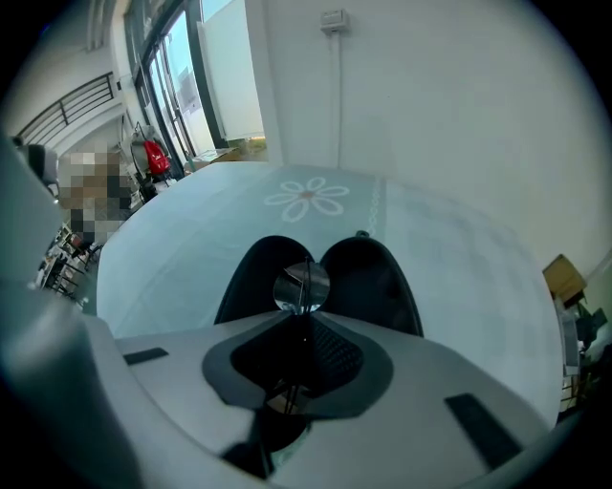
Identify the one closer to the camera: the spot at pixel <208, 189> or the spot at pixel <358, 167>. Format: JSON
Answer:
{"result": "spot at pixel <208, 189>"}
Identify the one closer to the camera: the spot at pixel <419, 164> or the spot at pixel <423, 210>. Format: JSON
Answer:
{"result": "spot at pixel <423, 210>"}
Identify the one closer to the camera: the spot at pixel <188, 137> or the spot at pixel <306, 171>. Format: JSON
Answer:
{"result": "spot at pixel <306, 171>"}
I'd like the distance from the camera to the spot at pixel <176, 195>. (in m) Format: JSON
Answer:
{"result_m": 0.356}
